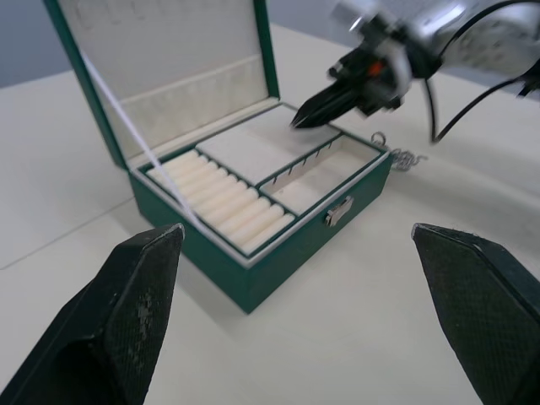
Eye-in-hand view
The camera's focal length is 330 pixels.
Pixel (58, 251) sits 12 in from the camera.
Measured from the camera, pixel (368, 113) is 14 in away.
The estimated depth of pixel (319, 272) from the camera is 12 in.
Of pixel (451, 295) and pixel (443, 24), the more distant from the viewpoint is pixel (443, 24).
